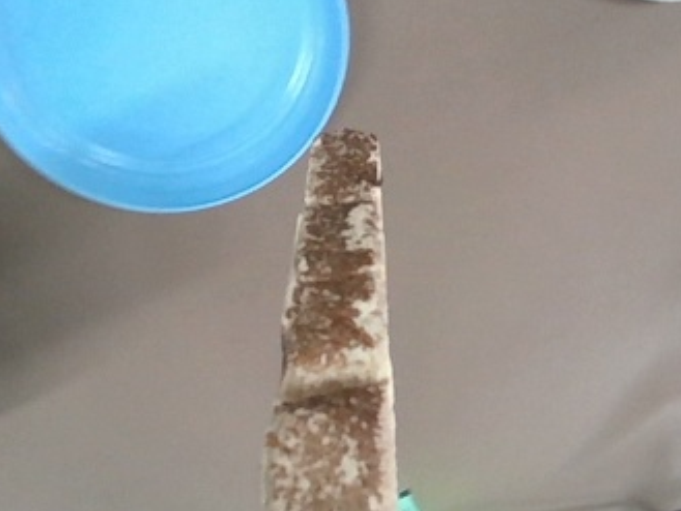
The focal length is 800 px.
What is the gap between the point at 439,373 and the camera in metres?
0.635

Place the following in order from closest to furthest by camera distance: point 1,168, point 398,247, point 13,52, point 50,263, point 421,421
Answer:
point 13,52, point 1,168, point 50,263, point 398,247, point 421,421

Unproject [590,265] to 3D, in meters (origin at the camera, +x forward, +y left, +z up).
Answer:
(0.615, -0.197, -0.008)

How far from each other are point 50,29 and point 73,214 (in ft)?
0.373

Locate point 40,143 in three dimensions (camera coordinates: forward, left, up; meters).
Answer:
(0.453, 0.164, 0.061)

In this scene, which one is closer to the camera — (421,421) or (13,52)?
(13,52)

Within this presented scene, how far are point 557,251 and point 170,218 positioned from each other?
0.936 feet

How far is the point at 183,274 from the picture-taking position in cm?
53.6

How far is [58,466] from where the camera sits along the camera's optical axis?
0.591m

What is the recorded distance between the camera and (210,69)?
18.25 inches

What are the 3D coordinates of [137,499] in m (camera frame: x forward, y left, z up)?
(0.626, 0.154, -0.187)

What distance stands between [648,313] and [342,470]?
60.9cm

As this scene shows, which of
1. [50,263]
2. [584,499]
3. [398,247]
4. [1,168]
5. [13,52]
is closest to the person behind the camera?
[13,52]

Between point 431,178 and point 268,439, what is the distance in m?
0.442

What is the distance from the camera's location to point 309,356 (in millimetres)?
124

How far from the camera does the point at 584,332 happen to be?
2.135ft

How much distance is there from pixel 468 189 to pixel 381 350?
43.9 centimetres

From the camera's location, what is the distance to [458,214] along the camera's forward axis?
1.843 ft

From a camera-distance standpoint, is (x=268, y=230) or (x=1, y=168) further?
(x=268, y=230)

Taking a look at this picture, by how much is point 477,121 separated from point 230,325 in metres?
0.219

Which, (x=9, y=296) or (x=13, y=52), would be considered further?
(x=9, y=296)

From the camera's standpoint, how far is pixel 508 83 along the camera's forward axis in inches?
20.41

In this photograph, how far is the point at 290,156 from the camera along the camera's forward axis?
1.607ft
